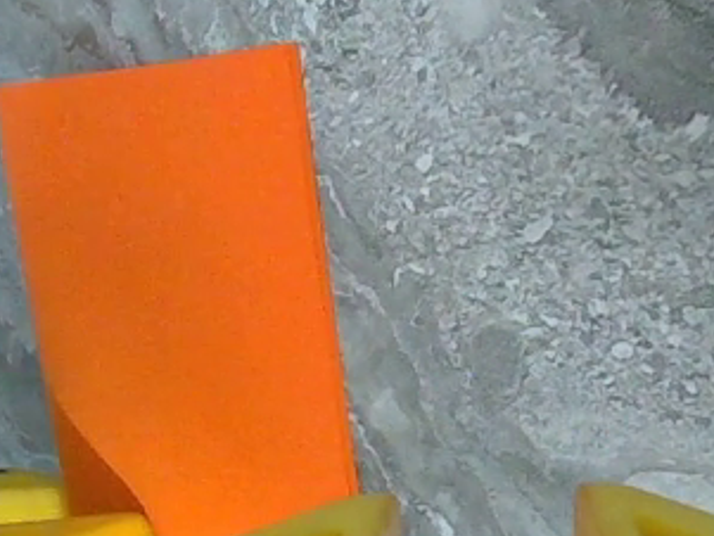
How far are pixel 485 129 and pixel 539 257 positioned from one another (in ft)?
0.066

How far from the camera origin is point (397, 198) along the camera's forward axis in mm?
150

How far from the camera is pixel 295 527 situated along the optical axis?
0.086 m

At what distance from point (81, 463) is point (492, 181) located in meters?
0.140

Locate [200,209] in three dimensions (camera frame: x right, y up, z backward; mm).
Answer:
(-30, 12, -187)

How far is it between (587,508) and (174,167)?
126mm

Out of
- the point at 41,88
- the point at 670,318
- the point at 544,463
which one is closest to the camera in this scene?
the point at 670,318

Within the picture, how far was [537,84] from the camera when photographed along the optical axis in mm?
124

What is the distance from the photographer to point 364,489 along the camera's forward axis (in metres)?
0.175

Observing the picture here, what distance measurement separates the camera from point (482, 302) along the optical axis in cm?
14.1

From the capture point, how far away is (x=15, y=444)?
298mm

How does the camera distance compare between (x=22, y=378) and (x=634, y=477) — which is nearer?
(x=634, y=477)

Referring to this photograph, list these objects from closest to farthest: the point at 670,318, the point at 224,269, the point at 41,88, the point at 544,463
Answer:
1. the point at 670,318
2. the point at 544,463
3. the point at 224,269
4. the point at 41,88

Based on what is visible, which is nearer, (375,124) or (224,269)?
(375,124)

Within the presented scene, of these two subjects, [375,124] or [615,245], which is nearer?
[615,245]

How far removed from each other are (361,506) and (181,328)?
116mm

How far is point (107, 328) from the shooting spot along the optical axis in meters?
0.214

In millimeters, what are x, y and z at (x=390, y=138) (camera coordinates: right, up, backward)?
(6, 21, -148)

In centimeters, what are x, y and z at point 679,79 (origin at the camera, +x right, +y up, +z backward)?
(3.9, 2.3, -10.8)

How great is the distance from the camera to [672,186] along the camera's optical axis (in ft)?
0.369

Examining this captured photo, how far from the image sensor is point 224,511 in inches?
8.02
